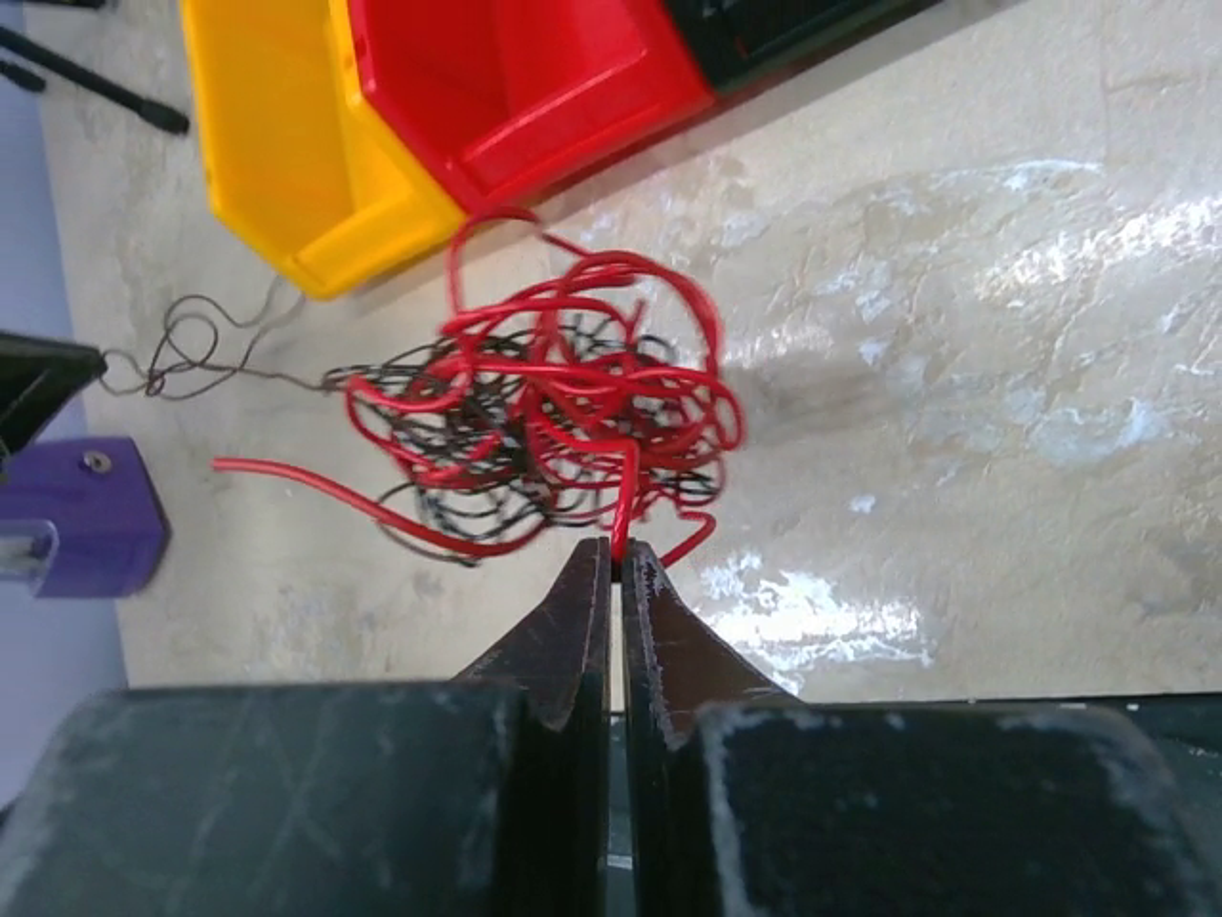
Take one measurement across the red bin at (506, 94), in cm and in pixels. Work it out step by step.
True span ≈ 13.2 cm
Opposite edges: (371, 105), (711, 105)
Span in the image = 711 - 371 = 340 px
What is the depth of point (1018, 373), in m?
0.236
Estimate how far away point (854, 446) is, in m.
0.268
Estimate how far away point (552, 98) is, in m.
0.277
